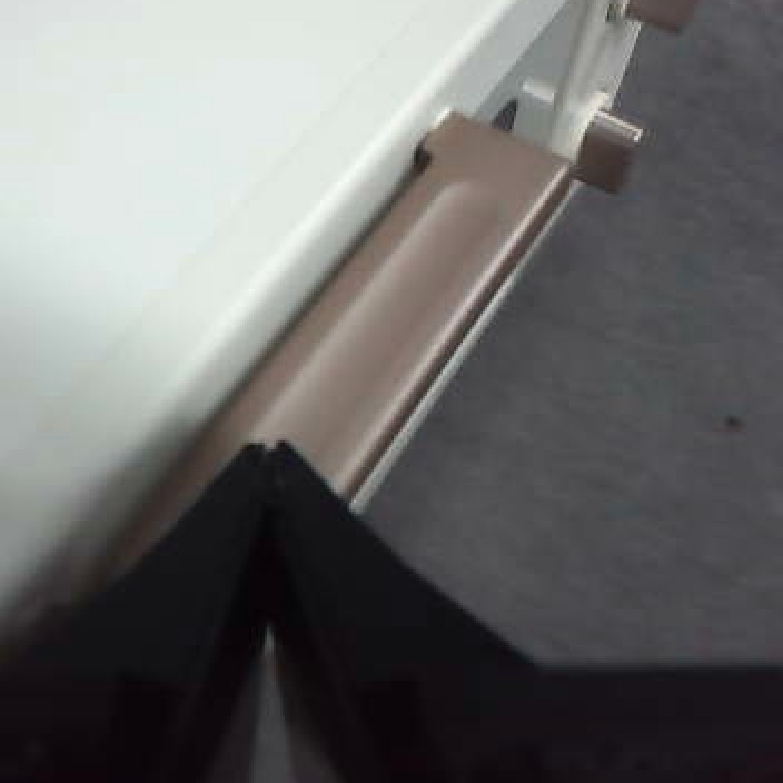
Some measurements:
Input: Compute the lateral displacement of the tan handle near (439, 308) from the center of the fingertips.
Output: 30 millimeters to the right.
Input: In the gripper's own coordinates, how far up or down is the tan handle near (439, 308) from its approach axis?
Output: 3 millimeters up.
